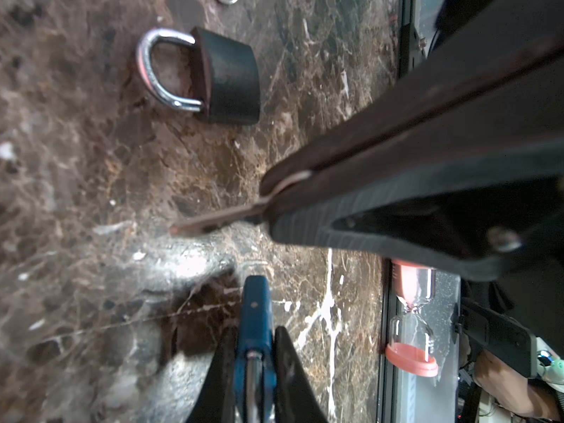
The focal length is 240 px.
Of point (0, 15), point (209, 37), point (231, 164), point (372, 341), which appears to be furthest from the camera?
point (372, 341)

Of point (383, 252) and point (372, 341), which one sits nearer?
point (383, 252)

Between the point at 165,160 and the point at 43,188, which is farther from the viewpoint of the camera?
the point at 165,160

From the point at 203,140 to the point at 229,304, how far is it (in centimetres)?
7.0

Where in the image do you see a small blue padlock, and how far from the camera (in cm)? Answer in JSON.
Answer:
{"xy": [255, 307], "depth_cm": 8.8}

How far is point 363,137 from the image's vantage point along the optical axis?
56mm

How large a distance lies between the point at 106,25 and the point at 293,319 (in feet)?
0.51

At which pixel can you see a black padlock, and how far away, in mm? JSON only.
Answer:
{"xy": [227, 77], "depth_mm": 91}

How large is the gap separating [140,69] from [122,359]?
0.09 meters

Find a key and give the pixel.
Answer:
(216, 219)

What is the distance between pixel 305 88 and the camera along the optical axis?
153mm

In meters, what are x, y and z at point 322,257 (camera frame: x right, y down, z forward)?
(0.027, 0.030, 0.172)

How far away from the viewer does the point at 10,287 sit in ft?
0.18

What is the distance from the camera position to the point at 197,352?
0.10m

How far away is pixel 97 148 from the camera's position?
0.07m

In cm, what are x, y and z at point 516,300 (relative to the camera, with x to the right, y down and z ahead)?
(7.3, 2.6, 8.5)

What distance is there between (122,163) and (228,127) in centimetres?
4.9

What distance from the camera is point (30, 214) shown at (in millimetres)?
58

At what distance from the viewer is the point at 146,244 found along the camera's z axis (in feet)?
0.27

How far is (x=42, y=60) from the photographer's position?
58 millimetres
